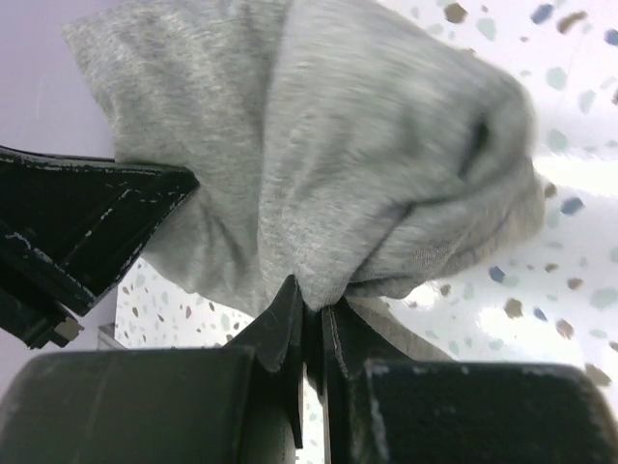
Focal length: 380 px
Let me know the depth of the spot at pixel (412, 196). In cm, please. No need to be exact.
12 centimeters
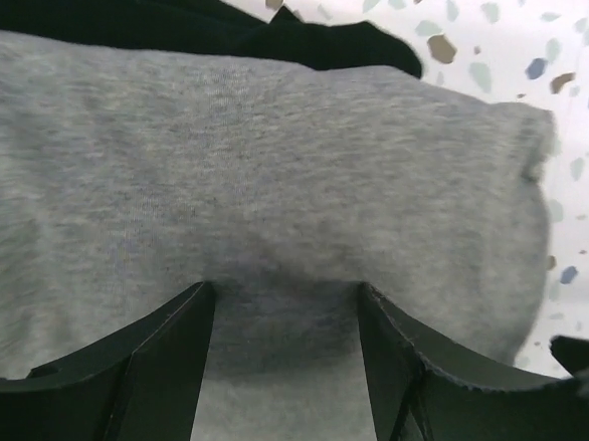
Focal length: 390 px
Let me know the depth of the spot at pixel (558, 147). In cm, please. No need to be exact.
28 centimeters
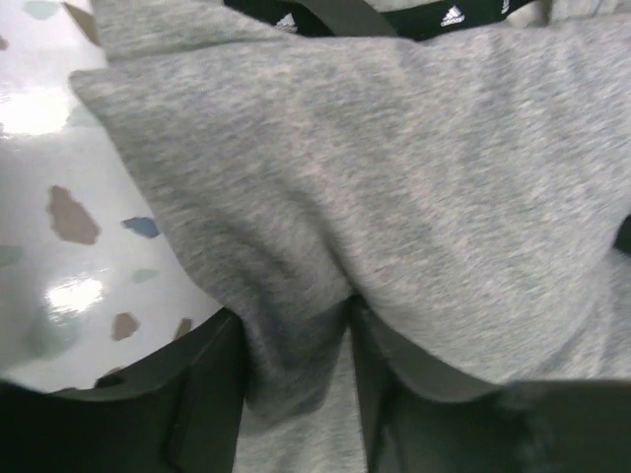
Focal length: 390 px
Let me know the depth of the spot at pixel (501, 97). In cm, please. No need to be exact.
14 centimeters
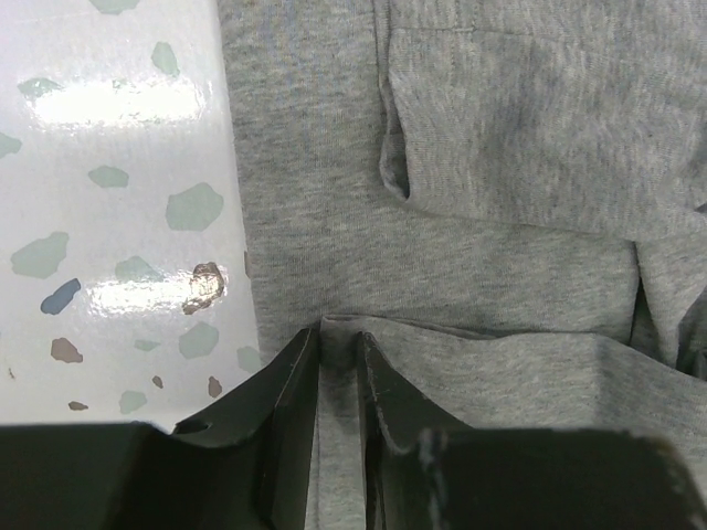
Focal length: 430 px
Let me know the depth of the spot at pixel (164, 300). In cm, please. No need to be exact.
15 centimeters
